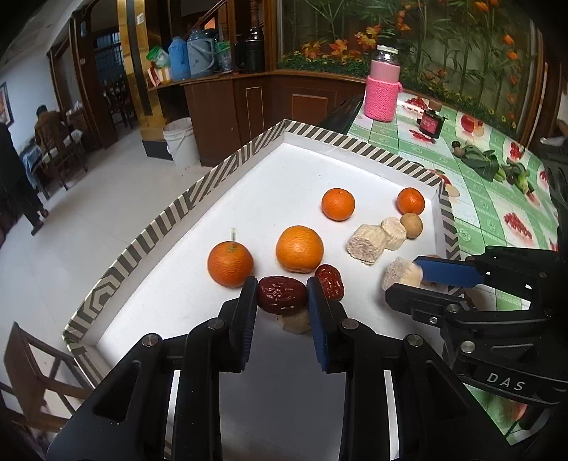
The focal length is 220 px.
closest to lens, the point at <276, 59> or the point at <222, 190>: point at <222, 190>
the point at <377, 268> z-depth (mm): 165
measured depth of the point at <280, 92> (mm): 1191
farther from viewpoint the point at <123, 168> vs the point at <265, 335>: point at <123, 168>
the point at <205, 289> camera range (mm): 146
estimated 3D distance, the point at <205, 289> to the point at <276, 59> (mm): 1455
